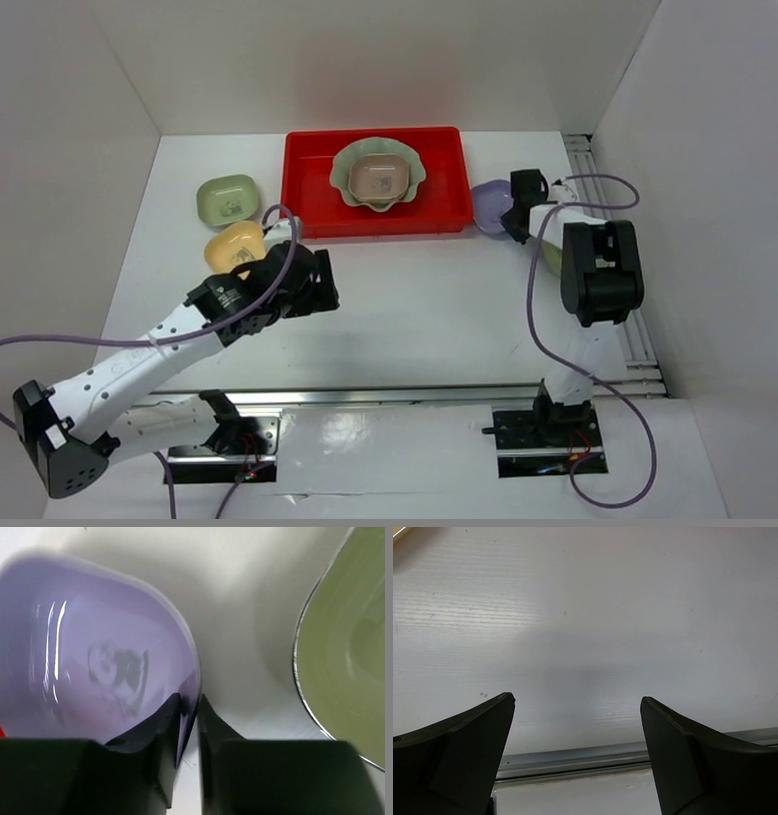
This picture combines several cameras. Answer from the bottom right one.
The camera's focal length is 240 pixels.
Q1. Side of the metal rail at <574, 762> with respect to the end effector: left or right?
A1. Left

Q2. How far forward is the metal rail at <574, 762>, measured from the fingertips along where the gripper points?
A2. Around 3.3 cm

